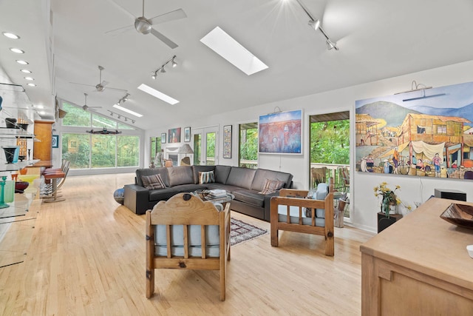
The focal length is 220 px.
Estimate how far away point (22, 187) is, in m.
2.849
